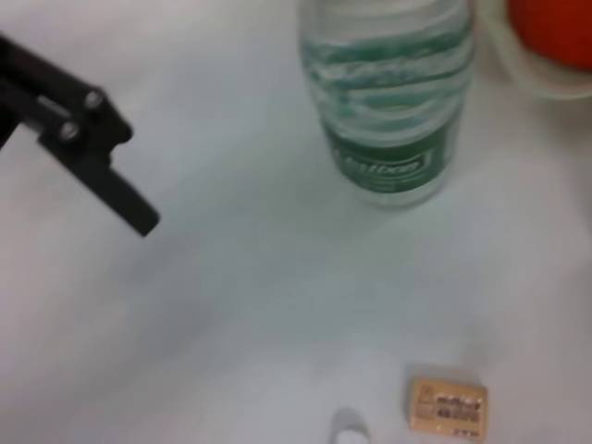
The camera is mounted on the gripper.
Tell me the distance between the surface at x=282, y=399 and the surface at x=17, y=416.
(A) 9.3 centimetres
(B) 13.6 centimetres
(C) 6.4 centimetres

(B)

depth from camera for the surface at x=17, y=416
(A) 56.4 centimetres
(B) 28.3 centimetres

(B)

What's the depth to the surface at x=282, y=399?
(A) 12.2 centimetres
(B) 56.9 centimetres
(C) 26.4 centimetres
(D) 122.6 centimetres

(C)

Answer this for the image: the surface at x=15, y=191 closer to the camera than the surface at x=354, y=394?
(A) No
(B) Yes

(A)

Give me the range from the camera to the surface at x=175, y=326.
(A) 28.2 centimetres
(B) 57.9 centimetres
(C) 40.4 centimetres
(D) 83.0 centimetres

(A)

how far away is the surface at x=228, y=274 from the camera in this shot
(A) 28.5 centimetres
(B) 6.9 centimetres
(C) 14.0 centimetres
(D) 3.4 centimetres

(A)

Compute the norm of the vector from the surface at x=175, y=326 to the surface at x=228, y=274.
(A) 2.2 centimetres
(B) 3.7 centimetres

(B)

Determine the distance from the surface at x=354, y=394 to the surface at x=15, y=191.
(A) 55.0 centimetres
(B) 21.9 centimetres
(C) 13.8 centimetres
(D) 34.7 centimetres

(B)

